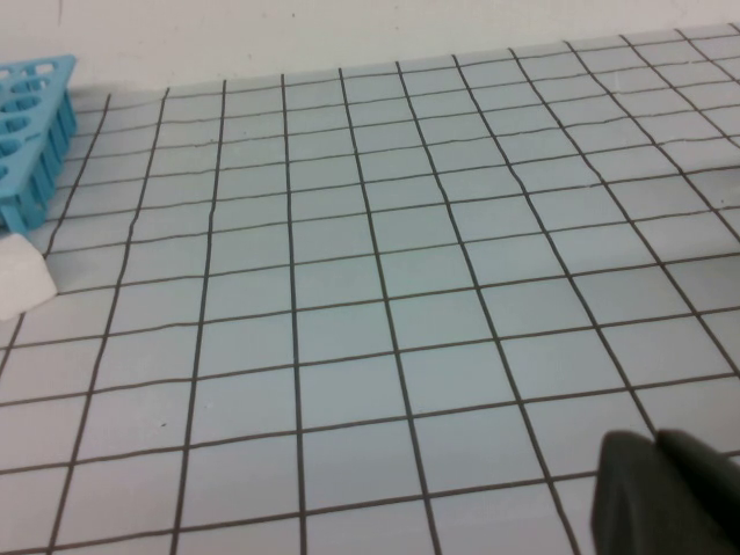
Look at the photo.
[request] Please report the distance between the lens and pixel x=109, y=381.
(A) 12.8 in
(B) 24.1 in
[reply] A
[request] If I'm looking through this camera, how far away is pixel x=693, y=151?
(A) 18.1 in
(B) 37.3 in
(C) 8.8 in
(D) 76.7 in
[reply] A
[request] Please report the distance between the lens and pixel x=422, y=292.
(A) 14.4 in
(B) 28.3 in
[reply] A
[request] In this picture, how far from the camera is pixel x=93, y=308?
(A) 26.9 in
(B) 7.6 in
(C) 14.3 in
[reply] C
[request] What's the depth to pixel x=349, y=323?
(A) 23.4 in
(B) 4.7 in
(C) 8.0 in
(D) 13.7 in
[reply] D
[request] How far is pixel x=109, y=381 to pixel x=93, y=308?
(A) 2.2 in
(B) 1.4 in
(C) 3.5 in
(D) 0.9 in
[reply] A
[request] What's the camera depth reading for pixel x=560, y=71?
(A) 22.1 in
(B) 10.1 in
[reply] A
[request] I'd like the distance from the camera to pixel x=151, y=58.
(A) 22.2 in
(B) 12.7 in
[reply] A
